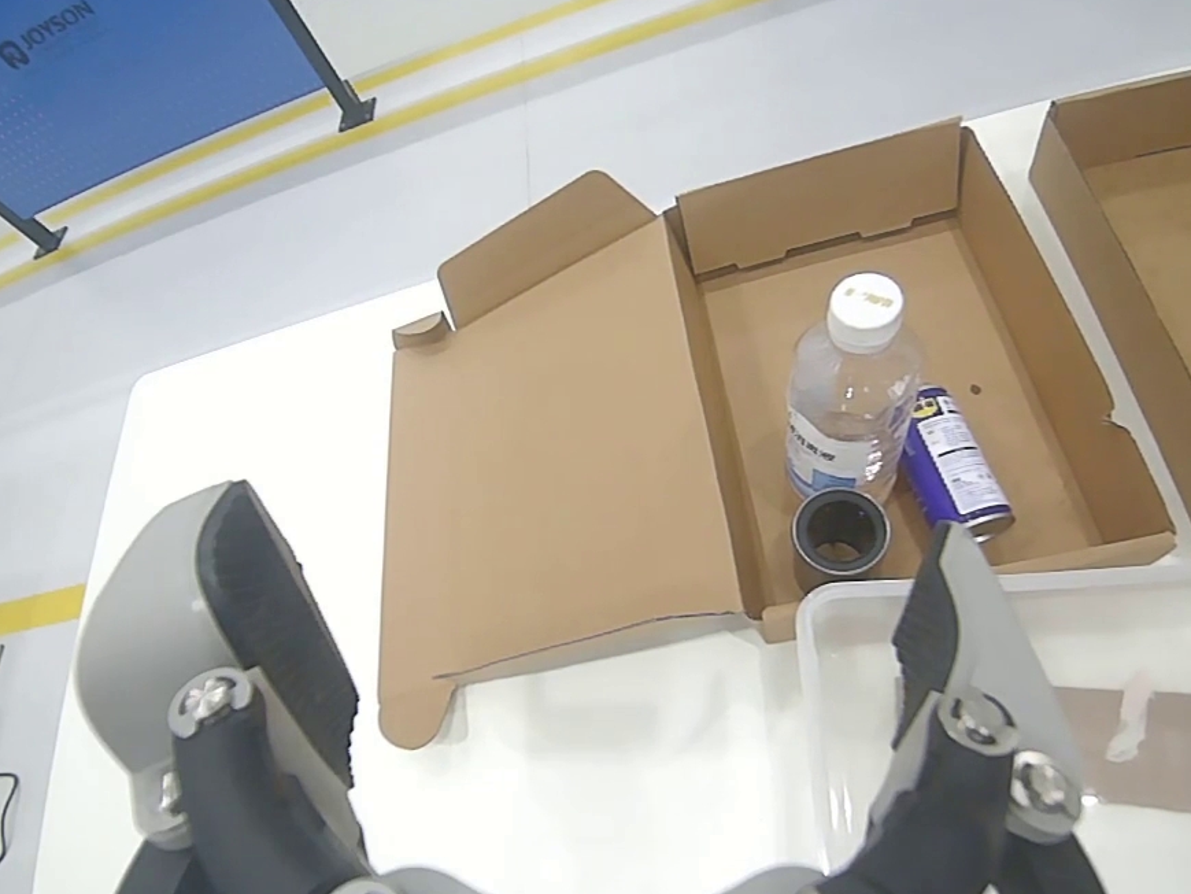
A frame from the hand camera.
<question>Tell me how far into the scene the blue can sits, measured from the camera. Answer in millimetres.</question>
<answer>Around 371 mm.</answer>
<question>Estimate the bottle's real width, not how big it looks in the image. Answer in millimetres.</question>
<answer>Around 57 mm.</answer>
